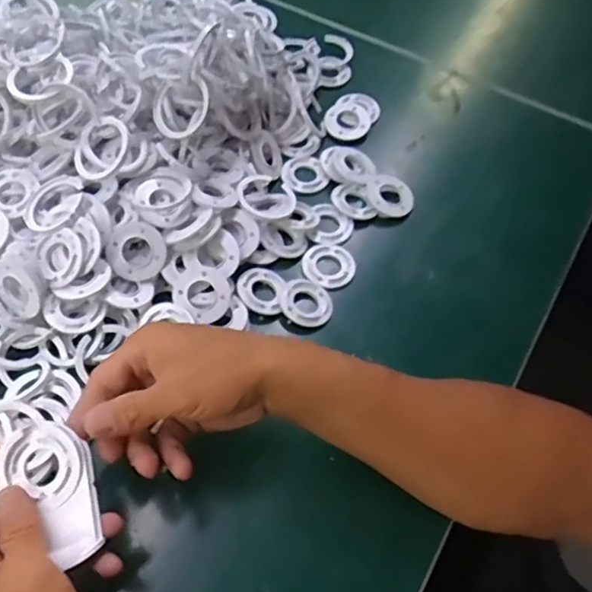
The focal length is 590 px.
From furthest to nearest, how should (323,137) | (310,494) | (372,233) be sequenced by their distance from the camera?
(323,137)
(372,233)
(310,494)

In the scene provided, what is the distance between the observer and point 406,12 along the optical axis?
51.62 inches

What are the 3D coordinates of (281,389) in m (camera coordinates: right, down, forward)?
(-0.010, 0.057, 0.352)

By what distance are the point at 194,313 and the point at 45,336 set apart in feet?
0.369

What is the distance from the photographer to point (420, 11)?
4.213 feet

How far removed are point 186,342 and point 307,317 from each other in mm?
139

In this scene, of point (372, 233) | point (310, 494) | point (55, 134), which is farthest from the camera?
point (372, 233)

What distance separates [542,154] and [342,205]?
0.234 m

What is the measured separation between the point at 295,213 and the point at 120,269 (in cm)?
16.5

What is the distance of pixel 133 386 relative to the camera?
36.0cm

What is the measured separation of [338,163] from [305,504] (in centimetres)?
30.3

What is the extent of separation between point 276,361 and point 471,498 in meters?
0.151

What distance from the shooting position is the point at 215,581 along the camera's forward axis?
400mm

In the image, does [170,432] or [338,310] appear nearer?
[170,432]

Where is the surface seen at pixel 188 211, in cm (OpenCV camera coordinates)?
(-8.6, -6.5, 46.7)

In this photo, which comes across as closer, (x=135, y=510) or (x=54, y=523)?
(x=54, y=523)

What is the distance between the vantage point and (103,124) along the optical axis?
45.5 centimetres

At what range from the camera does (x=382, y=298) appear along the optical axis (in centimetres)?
48.8

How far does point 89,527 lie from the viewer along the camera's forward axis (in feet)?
1.049

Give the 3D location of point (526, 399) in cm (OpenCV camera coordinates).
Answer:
(14.5, 6.7, 38.2)

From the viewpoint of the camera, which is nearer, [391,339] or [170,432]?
[170,432]

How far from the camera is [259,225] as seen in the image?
51.1 cm

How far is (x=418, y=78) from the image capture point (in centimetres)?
63.2
